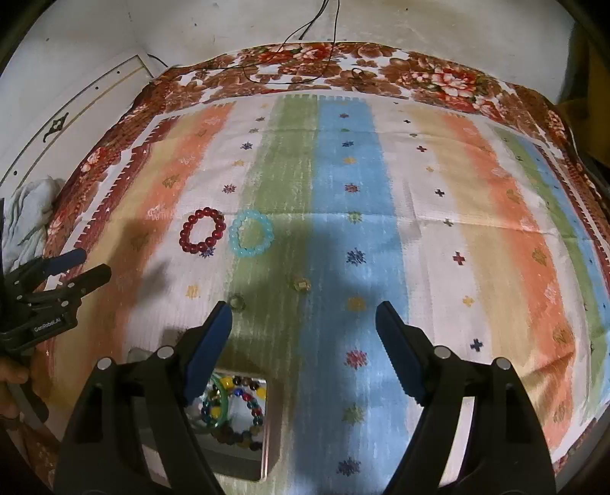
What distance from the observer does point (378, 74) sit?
0.592 metres

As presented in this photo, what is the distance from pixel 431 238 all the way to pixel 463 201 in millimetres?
111

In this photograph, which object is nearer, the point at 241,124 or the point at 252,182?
the point at 252,182

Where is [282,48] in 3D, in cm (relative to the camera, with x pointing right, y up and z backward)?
(-9.0, 79.5, -68.5)

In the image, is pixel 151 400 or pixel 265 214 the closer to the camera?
pixel 151 400

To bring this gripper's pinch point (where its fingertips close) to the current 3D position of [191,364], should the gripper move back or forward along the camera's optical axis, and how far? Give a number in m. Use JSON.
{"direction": "back", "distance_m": 0.059}

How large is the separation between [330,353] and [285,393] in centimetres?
6.2

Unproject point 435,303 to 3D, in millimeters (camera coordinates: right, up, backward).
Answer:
(150, -65, -234)

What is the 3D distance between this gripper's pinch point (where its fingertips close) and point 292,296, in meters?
0.128

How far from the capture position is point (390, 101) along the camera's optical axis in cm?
49.9

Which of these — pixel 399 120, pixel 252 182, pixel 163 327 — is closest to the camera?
pixel 163 327

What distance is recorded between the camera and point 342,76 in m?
0.595

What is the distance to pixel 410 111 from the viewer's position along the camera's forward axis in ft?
1.540

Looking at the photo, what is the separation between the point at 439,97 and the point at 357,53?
0.344m

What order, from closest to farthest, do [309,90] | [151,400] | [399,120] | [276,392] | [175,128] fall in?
[151,400] → [276,392] → [399,120] → [175,128] → [309,90]

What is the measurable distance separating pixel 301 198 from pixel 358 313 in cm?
17.8

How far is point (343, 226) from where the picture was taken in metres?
0.299

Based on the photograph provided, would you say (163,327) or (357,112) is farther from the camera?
(357,112)

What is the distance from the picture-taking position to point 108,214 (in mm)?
352

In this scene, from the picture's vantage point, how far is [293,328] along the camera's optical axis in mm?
235

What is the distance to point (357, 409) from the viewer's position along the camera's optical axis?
181 millimetres

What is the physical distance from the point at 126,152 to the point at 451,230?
0.768 meters

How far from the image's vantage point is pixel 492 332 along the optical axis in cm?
20.1

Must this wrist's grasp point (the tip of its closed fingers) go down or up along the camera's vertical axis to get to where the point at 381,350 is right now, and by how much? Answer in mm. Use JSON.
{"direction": "down", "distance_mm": 69}

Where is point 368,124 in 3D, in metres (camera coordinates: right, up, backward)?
(0.133, 0.256, -0.432)

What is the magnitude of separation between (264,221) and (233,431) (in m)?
0.261

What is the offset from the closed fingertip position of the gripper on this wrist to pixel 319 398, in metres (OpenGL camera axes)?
(0.013, -0.110, -0.062)
